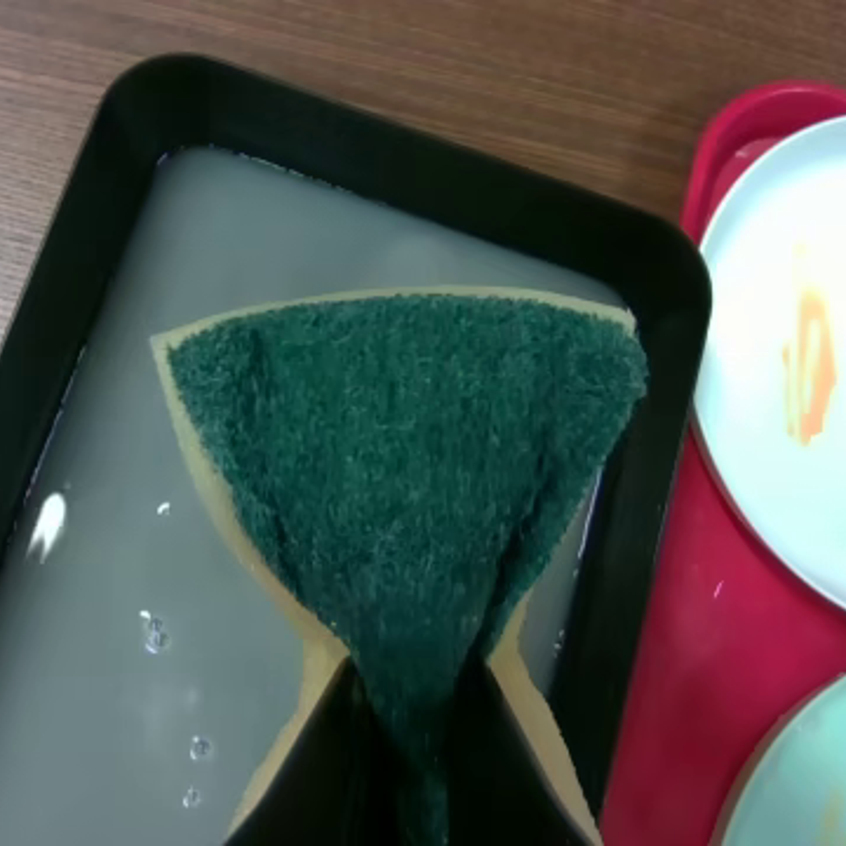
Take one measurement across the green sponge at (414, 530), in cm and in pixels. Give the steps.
Real size ≈ 4.4 cm
Endpoints: (295, 596), (628, 415)
Size in pixels = √((628 − 295)² + (596 − 415)²) = 379 px
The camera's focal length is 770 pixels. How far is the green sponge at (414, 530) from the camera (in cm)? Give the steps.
Distance = focal length × real size ÷ size in pixels = 770 × 4.4 ÷ 379 = 8.9 cm
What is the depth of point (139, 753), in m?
0.224
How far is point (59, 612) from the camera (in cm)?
22.6
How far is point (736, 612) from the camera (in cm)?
25.8
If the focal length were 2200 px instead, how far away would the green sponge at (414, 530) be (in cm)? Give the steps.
Distance = focal length × real size ÷ size in pixels = 2200 × 4.4 ÷ 379 = 25.5 cm
